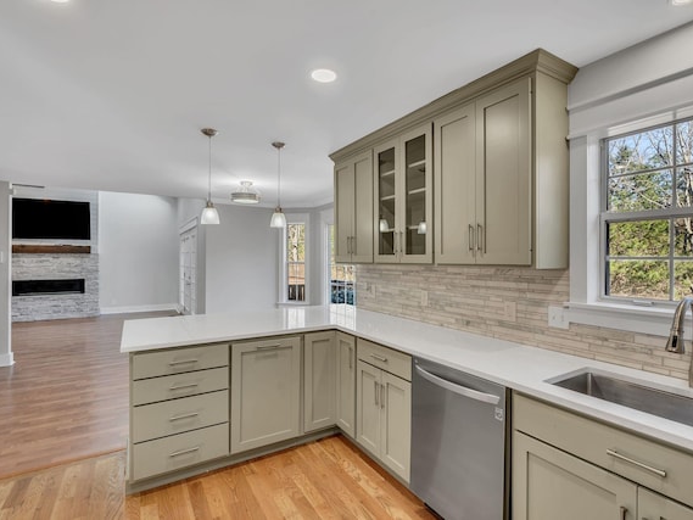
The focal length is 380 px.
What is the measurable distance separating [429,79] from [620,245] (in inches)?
51.4

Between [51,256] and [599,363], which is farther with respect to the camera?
[51,256]

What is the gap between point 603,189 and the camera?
6.20 ft

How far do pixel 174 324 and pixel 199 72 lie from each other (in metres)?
1.71

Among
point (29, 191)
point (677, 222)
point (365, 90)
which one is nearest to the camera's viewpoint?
point (677, 222)

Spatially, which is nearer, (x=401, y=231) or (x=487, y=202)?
(x=487, y=202)

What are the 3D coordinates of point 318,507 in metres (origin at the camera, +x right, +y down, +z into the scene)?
(-0.15, 1.37, 2.12)

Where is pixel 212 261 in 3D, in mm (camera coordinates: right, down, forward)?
(-2264, 19, 6588)

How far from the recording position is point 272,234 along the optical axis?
6941 mm

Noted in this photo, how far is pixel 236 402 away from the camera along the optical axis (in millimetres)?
2495

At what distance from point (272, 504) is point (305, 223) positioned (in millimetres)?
4799

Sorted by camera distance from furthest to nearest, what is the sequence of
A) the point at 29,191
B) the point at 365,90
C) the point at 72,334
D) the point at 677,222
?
the point at 29,191 > the point at 72,334 > the point at 365,90 > the point at 677,222

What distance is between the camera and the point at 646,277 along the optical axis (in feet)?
5.81

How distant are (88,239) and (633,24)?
10.4 m

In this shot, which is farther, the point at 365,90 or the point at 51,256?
the point at 51,256

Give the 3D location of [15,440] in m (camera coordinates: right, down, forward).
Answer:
(-2.49, 1.36, 2.99)

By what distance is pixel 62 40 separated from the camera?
175cm

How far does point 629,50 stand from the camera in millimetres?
1668

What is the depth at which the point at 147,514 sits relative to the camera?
208cm

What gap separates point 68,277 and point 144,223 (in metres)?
1.99

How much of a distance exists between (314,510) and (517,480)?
3.70 ft

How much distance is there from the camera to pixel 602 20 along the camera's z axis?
58.7 inches

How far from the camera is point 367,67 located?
75.9 inches
